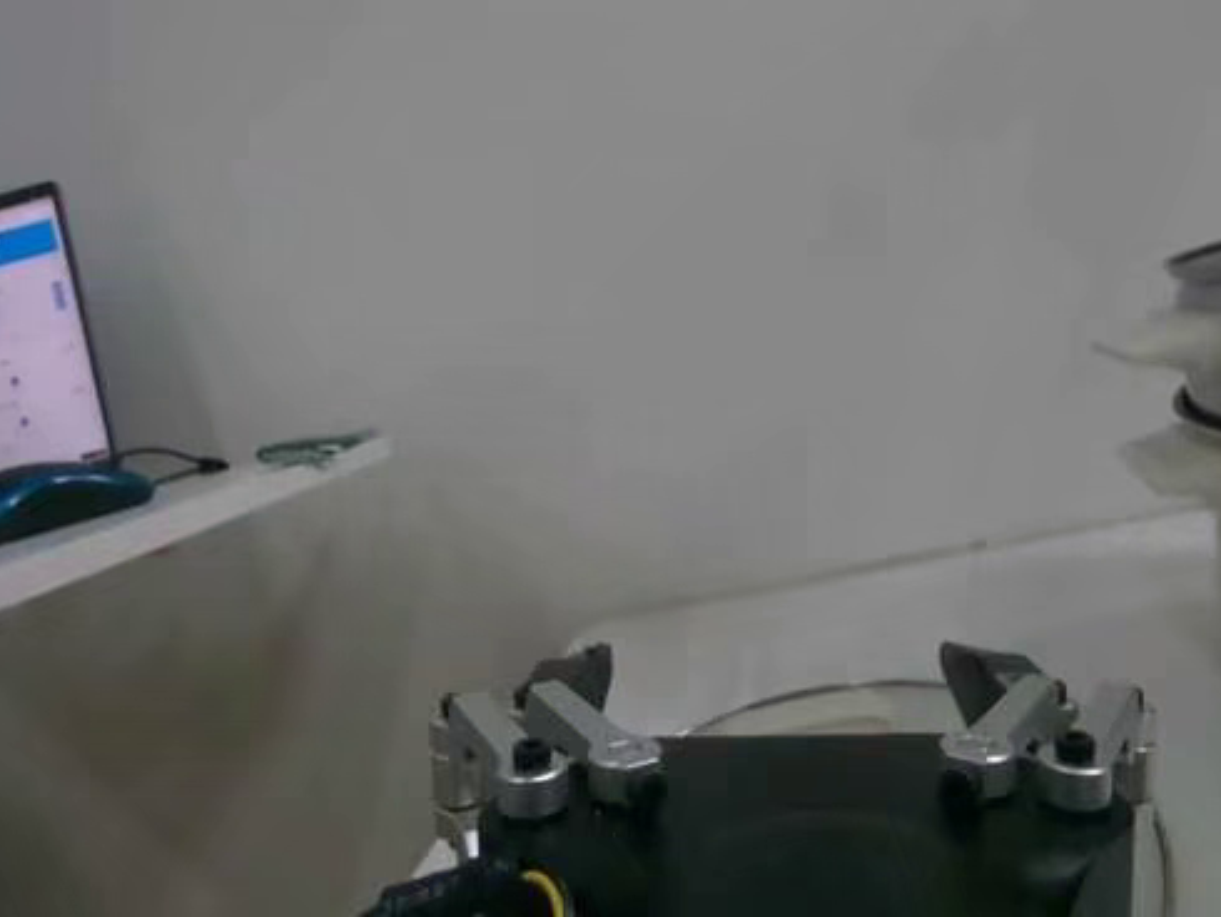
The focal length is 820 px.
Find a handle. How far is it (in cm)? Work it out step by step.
Location: (1184, 467)
Endpoints: (1178, 495), (1205, 442)
Span in the image = sqrt((1205 - 1178)^2 + (495 - 442)^2) = 59 px
Real span: about 2.7 cm
Distance from the camera = focal length * real span / span in the image = 820 * 2.7 / 59 = 37.5 cm
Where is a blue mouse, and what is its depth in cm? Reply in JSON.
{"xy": [21, 502], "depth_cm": 45.6}
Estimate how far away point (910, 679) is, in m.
0.512
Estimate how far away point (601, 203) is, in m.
0.680
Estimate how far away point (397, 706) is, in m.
0.805
